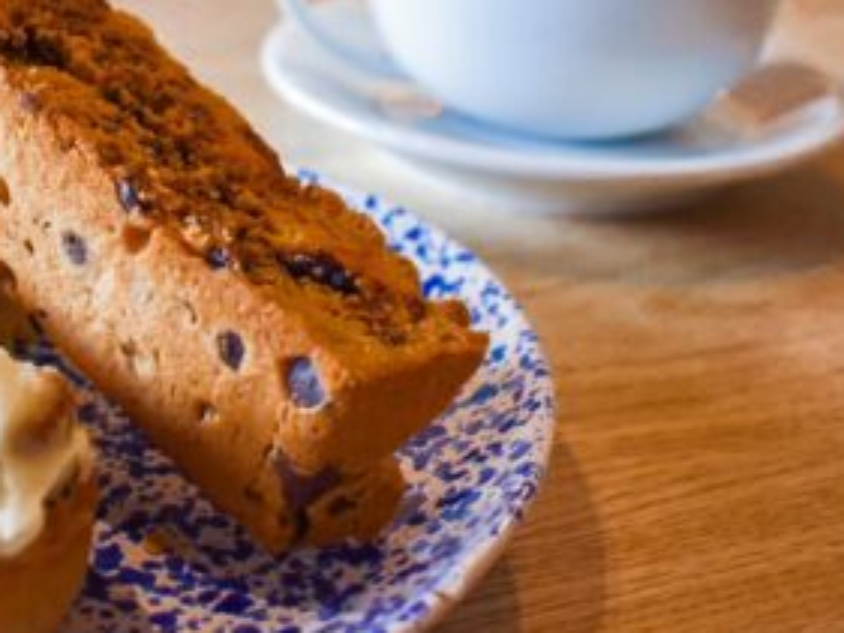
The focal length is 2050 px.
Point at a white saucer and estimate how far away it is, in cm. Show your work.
Pixel: (563, 169)
Edge pixels: (268, 79), (839, 139)
Span in pixels = √((839 - 268)² + (139 - 79)²) = 574 px
Actual span ≈ 14.7 cm
Depth = focal length × actual span / span in pixels = 2050 × 14.7 / 574 = 52.5 cm
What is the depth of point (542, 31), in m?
0.510
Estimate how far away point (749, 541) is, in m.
0.390
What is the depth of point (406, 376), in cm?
36.7
